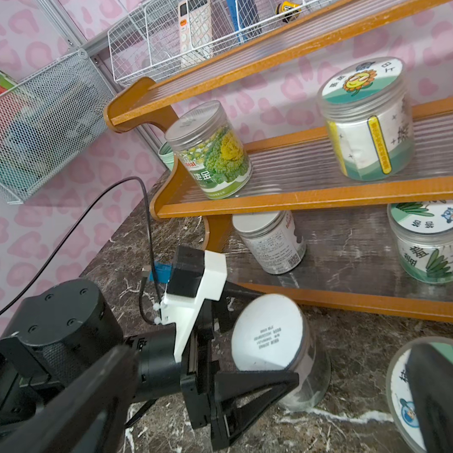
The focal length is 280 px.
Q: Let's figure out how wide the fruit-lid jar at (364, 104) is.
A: ~7.9 cm
